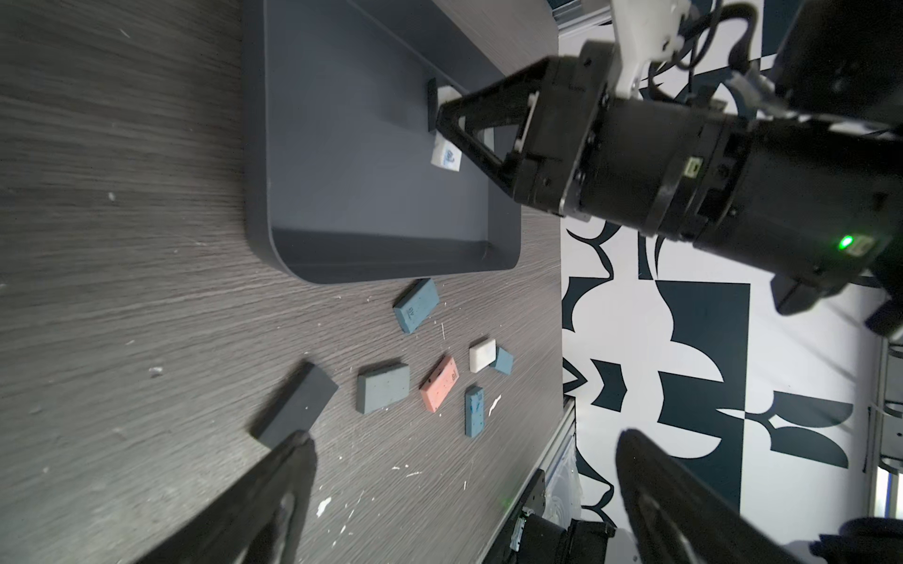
Checking alignment with the dark grey eraser at (x=308, y=390): does the arm go left or right?
A. left
B. right
-> A
Let me know if the white eraser at (x=481, y=351) or the blue eraser at (x=418, y=302) is nearer to the fingertips.
A. the white eraser
B. the blue eraser
-> B
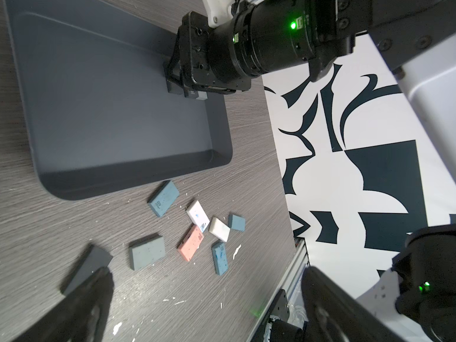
Checking alignment with the blue eraser at (x=160, y=204): does the arm go left or right?
A. right
B. left
-> B
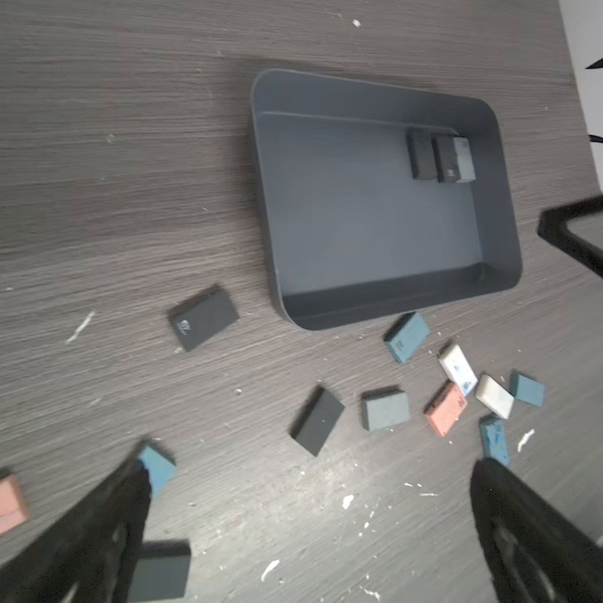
Checking alignment with the white eraser at (x=494, y=396): does the arm go left or right?
A. left
B. right
-> B
